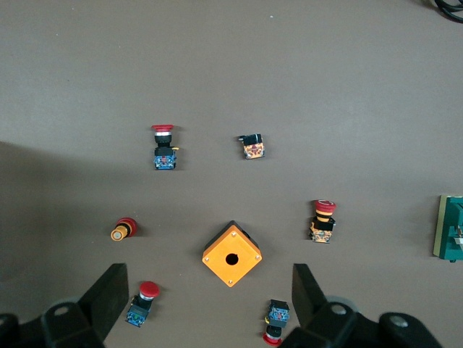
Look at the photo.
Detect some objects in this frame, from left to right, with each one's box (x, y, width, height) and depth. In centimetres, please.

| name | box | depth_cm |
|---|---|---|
| orange box | [203, 220, 59, 67] | 47.4 |
| green terminal block | [433, 195, 30, 67] | 52.0 |

